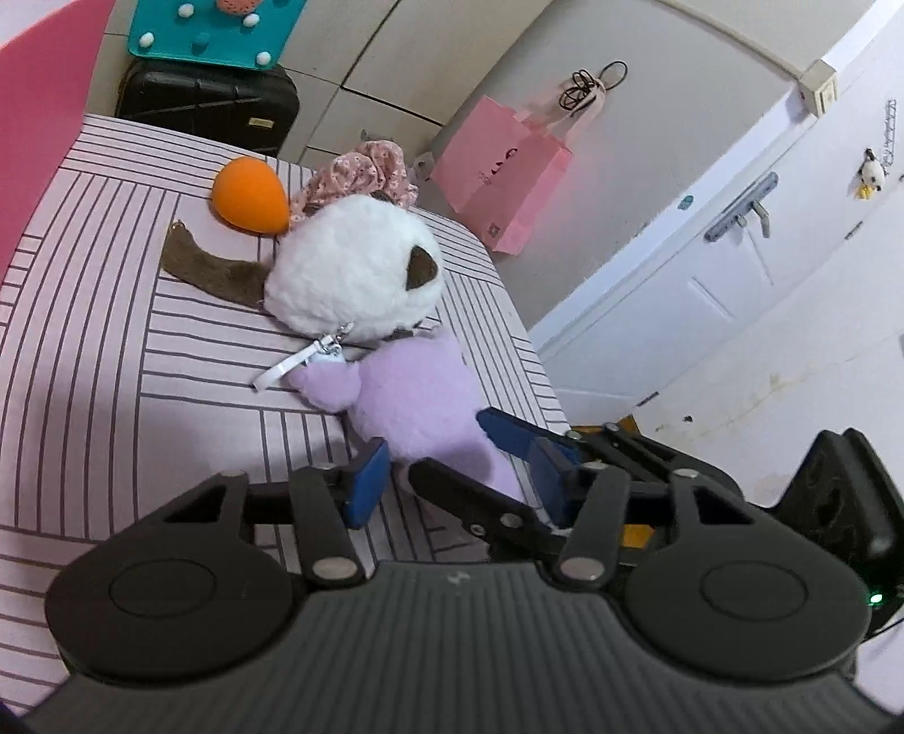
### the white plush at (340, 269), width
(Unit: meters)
0.079

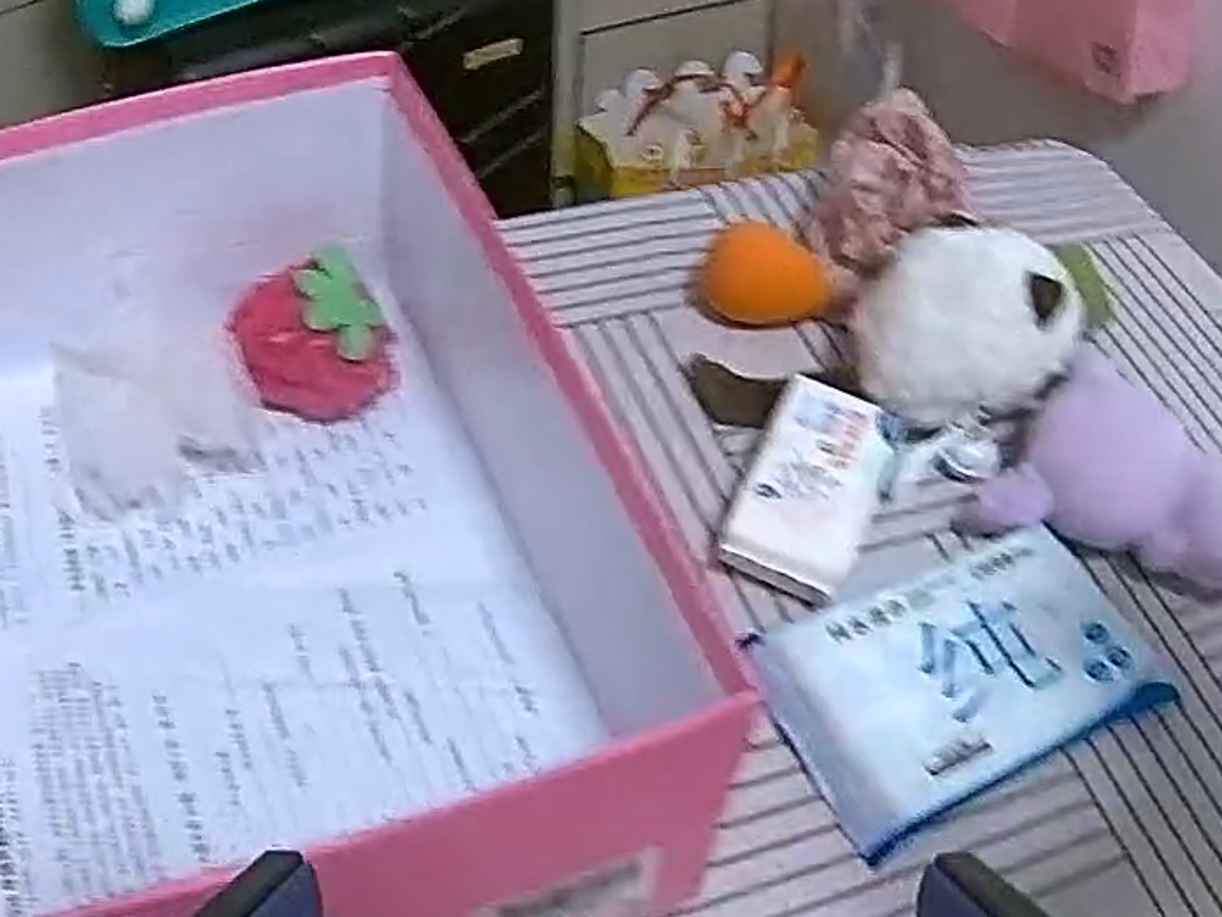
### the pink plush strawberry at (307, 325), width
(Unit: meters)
0.051

